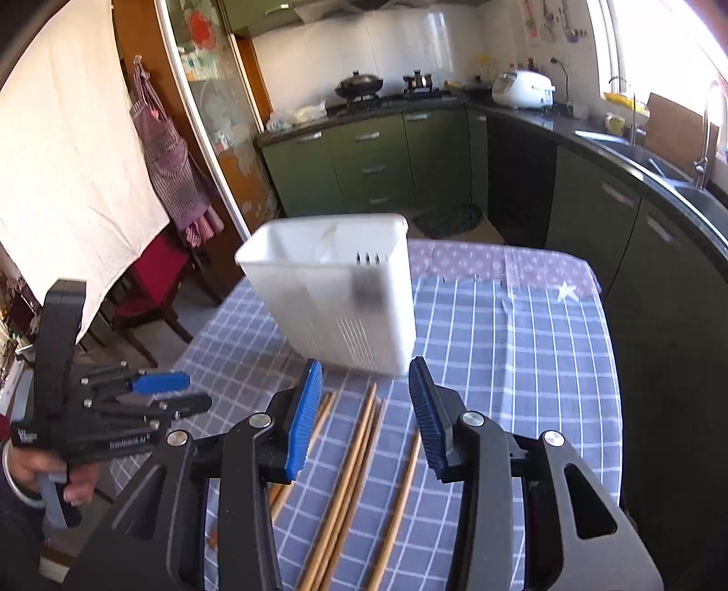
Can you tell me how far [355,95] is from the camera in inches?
56.65

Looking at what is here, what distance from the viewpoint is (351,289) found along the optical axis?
0.204 metres

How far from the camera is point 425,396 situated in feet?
0.308

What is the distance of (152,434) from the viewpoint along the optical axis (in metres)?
0.125

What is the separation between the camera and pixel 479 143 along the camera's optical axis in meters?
1.332

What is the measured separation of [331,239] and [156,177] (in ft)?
4.025

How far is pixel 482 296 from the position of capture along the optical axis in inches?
13.59

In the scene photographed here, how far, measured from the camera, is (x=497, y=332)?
0.302m

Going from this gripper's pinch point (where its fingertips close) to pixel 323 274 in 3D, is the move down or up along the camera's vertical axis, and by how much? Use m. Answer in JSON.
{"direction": "up", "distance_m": 0.055}

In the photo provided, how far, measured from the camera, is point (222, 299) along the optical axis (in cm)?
164.4

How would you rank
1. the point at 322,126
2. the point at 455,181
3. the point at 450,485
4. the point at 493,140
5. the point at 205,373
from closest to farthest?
the point at 450,485 < the point at 205,373 < the point at 493,140 < the point at 322,126 < the point at 455,181

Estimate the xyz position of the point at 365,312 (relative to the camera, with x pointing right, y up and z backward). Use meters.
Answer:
(0.002, -0.010, -0.220)

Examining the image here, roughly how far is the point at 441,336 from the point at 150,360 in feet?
5.825

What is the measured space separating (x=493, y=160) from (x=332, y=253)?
140.4cm

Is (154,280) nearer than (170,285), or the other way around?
(154,280)

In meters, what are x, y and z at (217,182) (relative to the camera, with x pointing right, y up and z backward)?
(-0.643, 0.524, -1.049)

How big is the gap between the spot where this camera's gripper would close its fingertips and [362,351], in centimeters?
14.1

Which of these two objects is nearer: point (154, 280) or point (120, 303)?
point (154, 280)

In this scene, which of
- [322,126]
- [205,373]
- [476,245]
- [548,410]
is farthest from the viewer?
[322,126]

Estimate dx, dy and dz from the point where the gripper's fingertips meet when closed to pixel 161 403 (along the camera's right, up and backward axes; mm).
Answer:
(-145, -38, -24)

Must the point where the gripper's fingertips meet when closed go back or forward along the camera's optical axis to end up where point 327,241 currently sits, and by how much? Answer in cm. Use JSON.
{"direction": "forward", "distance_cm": 11.8}

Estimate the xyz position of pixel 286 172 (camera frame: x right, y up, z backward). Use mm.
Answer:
(-478, 810, -1602)

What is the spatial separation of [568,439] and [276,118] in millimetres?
2060

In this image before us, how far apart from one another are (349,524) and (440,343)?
8.59 inches

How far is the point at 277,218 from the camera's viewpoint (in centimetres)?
171.4

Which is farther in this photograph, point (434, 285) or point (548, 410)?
point (434, 285)

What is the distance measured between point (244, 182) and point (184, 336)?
87.0cm
